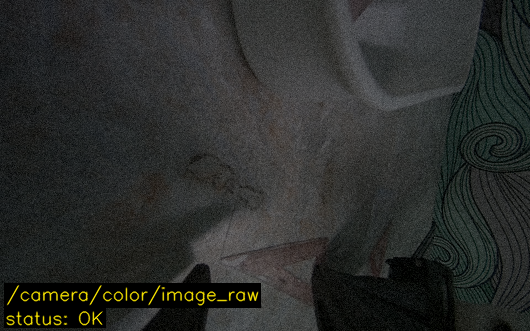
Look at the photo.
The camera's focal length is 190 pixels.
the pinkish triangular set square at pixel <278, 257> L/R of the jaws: Right.
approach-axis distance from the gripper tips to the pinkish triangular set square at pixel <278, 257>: 0.039 m.
